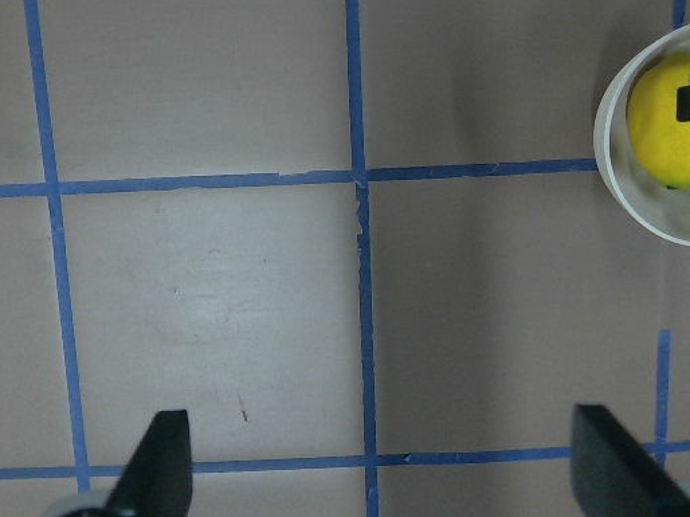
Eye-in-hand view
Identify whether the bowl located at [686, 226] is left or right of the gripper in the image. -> right
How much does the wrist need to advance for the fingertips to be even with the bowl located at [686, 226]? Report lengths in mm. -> 285
